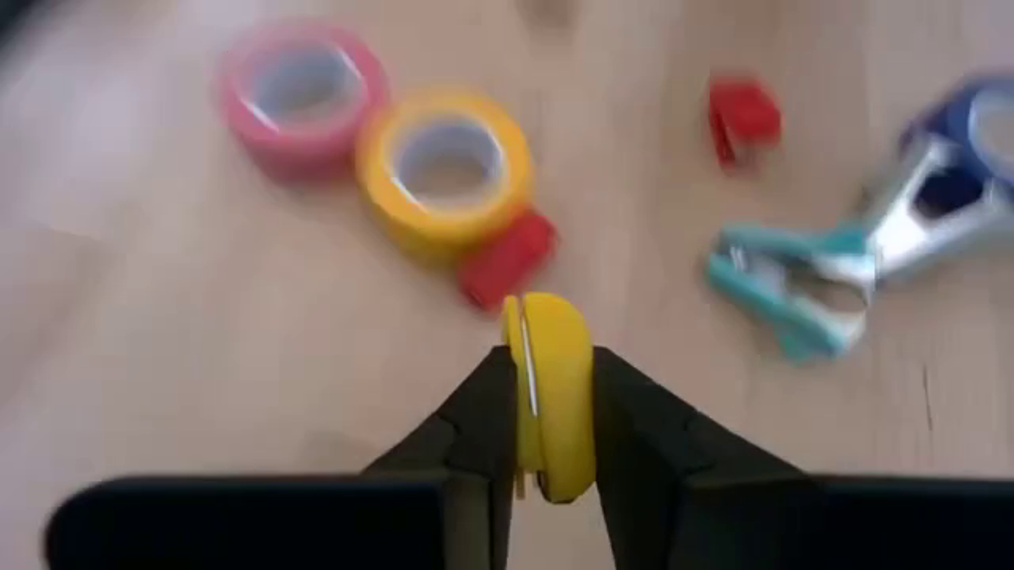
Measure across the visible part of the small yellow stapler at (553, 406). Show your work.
Real size ≈ 4.1 cm
Opposite edges: (543, 293), (562, 503)
Size in pixels = √((562 - 543)² + (503 - 293)²) = 211 px
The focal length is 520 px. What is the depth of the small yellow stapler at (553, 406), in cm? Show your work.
Depth = focal length × real size / size in pixels = 520 × 4.1 / 211 = 10.1 cm
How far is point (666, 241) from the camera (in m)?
0.203
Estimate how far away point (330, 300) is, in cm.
18.7
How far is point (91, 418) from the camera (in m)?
0.167
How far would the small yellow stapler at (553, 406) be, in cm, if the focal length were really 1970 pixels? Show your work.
Depth = focal length × real size / size in pixels = 1970 × 4.1 / 211 = 38.3 cm
